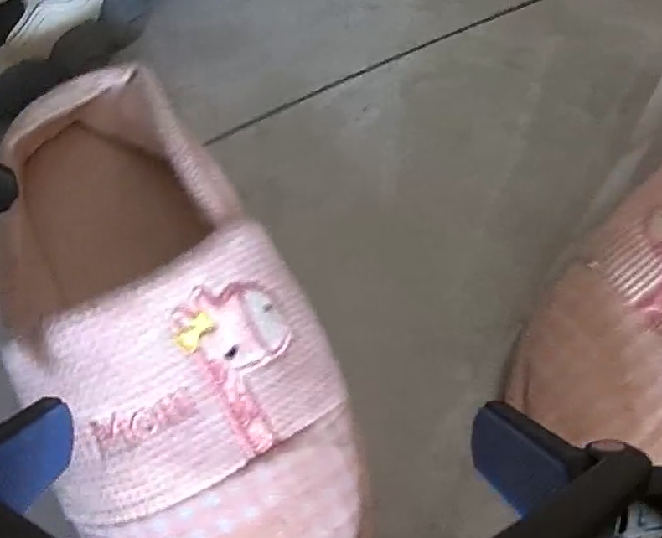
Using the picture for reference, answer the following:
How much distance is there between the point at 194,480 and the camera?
169mm

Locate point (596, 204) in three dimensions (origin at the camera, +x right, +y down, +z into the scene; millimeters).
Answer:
(122, -29, 273)

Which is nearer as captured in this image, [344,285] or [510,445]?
[510,445]

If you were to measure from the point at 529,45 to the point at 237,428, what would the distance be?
25.7 centimetres

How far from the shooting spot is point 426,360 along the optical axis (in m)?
0.24

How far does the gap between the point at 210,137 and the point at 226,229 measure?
0.11 metres

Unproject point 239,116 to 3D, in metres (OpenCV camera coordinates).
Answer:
(-0.044, -0.074, 0.297)

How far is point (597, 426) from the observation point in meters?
0.20

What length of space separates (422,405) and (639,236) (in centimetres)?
10.6

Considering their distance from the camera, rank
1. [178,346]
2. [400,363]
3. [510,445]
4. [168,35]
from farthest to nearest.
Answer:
[168,35] → [400,363] → [178,346] → [510,445]

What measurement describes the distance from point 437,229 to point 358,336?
2.33 inches

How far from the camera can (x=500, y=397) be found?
0.23m

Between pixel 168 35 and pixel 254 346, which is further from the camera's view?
pixel 168 35

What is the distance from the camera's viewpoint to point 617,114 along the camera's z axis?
0.975 ft

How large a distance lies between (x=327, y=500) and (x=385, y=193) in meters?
0.14

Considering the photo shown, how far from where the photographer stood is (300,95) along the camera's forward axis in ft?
1.00

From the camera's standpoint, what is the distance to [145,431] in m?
0.17

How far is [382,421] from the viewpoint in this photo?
231 millimetres

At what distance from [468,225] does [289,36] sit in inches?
5.68

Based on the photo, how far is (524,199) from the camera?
0.27 m

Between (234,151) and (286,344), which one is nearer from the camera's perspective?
(286,344)

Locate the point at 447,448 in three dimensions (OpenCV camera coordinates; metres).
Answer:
(0.044, 0.066, 0.225)

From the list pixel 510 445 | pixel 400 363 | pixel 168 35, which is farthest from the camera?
pixel 168 35
